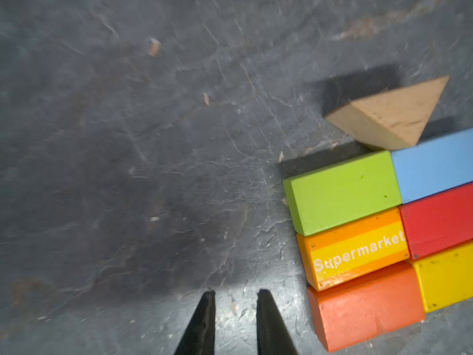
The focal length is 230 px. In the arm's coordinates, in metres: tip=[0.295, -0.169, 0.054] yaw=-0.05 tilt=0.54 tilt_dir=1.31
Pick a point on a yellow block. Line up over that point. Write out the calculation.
Yellow block: pixel (466, 270)
Going straight down, the gripper lands at: (225, 273)
Error right in the picture ≈ 0.141 m
Error up in the picture ≈ 0.000 m
Picture right, in the arm's axes = (cos(yaw), sin(yaw)) = (cos(-0.05), sin(-0.05)) = (0.999, -0.050)
Picture up, in the arm's axes = (-sin(yaw), cos(yaw)) = (0.050, 0.999)
Move = error right · picture right + error up · picture up = 0.141 · (0.999, -0.050) + 0.000 · (0.050, 0.999) = (0.141, -0.007) m
New position = tip + move = (0.295, -0.169) + (0.141, -0.007) = (0.436, -0.176) m
Length of the move = √(0.141² + (-0.007)²) = 0.141 m
Already lined up (within 0.02 m)? 0.141 ≥ 0.02, so no
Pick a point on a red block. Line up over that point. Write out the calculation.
Red block: pixel (448, 218)
Going straight down, the gripper lands at: (225, 273)
Error right in the picture ≈ 0.130 m
Error up in the picture ≈ 0.030 m
Picture right, in the arm's axes = (cos(yaw), sin(yaw)) = (cos(-0.05), sin(-0.05)) = (0.999, -0.050)
Picture up, in the arm's axes = (-sin(yaw), cos(yaw)) = (0.050, 0.999)
Move = error right · picture right + error up · picture up = 0.130 · (0.999, -0.050) + 0.030 · (0.050, 0.999) = (0.131, 0.023) m
New position = tip + move = (0.295, -0.169) + (0.131, 0.023) = (0.426, -0.146) m
Length of the move = √(0.131² + 0.023²) = 0.133 m
Already lined up (within 0.02 m)? 0.133 ≥ 0.02, so no
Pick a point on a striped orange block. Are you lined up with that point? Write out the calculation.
Striped orange block: pixel (362, 246)
Going straight down, the gripper lands at: (225, 273)
Error right in the picture ≈ 0.075 m
Error up in the picture ≈ 0.016 m
Picture right, in the arm's axes = (cos(yaw), sin(yaw)) = (cos(-0.05), sin(-0.05)) = (0.999, -0.050)
Picture up, in the arm's axes = (-sin(yaw), cos(yaw)) = (0.050, 0.999)
Move = error right · picture right + error up · picture up = 0.075 · (0.999, -0.050) + 0.016 · (0.050, 0.999) = (0.076, 0.012) m
New position = tip + move = (0.295, -0.169) + (0.076, 0.012) = (0.371, -0.157) m
Length of the move = √(0.076² + 0.012²) = 0.077 m
Lined up (within 0.02 m)? 0.077 ≥ 0.02, so no
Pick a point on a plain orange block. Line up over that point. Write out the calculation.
Plain orange block: pixel (374, 305)
Going straight down, the gripper lands at: (225, 273)
Error right in the picture ≈ 0.082 m
Error up in the picture ≈ -0.015 m
Picture right, in the arm's axes = (cos(yaw), sin(yaw)) = (cos(-0.05), sin(-0.05)) = (0.999, -0.050)
Picture up, in the arm's axes = (-sin(yaw), cos(yaw)) = (0.050, 0.999)
Move = error right · picture right + error up · picture up = 0.082 · (0.999, -0.050) + (-0.015) · (0.050, 0.999) = (0.081, -0.019) m
New position = tip + move = (0.295, -0.169) + (0.081, -0.019) = (0.376, -0.188) m
Length of the move = √(0.081² + (-0.019)²) = 0.083 m
Already lined up (within 0.02 m)? 0.083 ≥ 0.02, so no
